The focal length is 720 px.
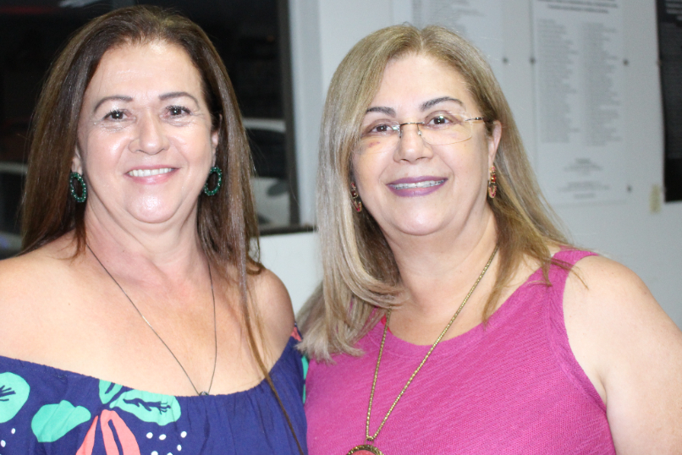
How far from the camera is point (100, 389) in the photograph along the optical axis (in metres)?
1.41

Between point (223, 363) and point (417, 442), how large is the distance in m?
0.48

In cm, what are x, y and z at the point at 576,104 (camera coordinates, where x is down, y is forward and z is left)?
(-60, 356, -114)

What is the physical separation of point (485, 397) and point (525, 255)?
14.3 inches

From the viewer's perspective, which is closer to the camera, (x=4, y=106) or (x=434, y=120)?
(x=434, y=120)

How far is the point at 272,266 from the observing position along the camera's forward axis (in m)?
2.85

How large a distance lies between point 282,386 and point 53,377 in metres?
0.55

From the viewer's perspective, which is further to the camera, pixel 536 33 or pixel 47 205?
pixel 536 33

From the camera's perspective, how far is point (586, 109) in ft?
11.8

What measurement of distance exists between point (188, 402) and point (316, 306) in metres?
0.60

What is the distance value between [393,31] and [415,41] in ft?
0.20

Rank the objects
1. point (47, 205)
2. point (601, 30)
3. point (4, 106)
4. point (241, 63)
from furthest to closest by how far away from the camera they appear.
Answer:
point (601, 30)
point (241, 63)
point (4, 106)
point (47, 205)

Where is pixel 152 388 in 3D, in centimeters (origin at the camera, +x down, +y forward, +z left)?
(33, 149, 39)

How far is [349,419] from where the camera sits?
166 centimetres

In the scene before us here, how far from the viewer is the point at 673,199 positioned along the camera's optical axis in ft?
12.8

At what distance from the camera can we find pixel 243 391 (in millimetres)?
1623

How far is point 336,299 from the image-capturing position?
6.25 ft

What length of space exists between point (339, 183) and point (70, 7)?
1.57 metres

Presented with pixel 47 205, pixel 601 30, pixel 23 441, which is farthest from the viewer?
pixel 601 30

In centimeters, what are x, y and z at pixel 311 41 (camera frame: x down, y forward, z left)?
(-75, 292, 12)

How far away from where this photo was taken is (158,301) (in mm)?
1687

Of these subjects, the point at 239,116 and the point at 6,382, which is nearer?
the point at 6,382

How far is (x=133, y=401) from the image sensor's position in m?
1.43
